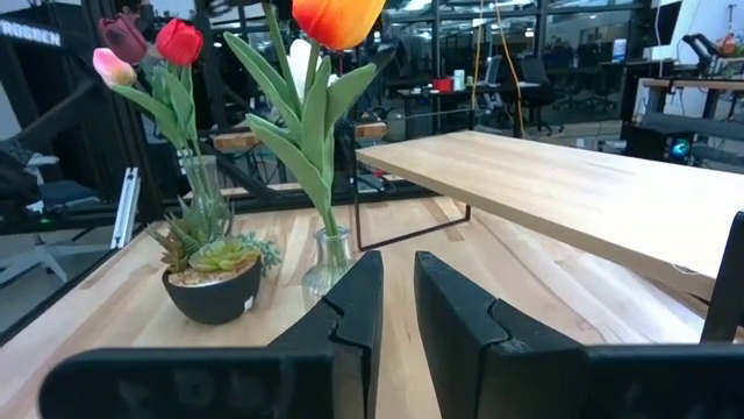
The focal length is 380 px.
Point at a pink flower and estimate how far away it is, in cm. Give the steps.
Location: (117, 73)
Edge pixels: (93, 55), (131, 84)
Size in the image = √((131 - 93)² + (84 - 55)²) = 48 px
Real size ≈ 4.8 cm
Distance = focal length · real size / size in the image = 380 · 4.8 / 48 = 38.0 cm
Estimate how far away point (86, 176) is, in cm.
287.4
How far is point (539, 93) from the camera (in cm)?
428.6
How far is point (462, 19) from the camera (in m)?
4.336
